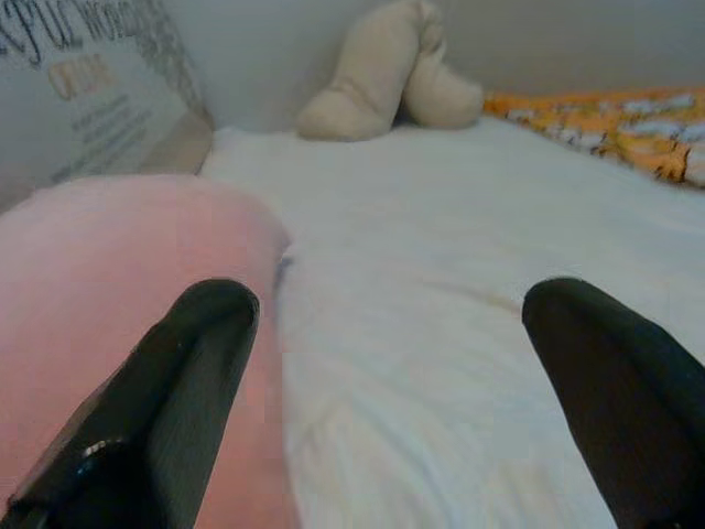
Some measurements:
What depth would a depth sensor at the camera report for the point at (170, 92) (centimetres)?
Answer:
90.7 cm.
Less than 200 cm from the camera: is that where the point at (517, 151) is? True or false?
Answer:
True.
As seen in the photo, which lies farther from the camera: the point at (230, 262) or the point at (663, 345)?
Answer:
The point at (230, 262).
As seen in the photo, which lies farther from the camera: the point at (123, 317) or the point at (639, 262)?
Answer:
The point at (639, 262).
If I drew a straight line from the point at (123, 317) to the point at (639, 262), how long would it be (centimetres)?
Answer:
53.9 cm.
